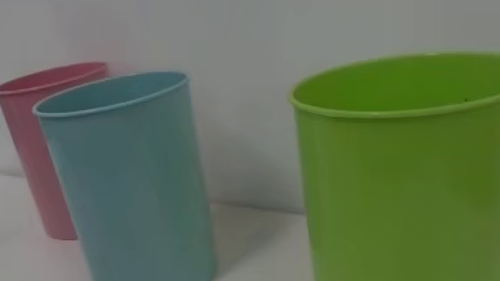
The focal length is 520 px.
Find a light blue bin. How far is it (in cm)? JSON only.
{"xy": [130, 173], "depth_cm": 46.9}
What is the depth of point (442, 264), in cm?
33.0
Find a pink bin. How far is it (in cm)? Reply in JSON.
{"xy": [17, 100], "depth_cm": 64.0}
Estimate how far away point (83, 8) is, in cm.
69.4
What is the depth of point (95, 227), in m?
0.507
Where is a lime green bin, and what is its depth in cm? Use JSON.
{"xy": [404, 188], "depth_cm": 30.7}
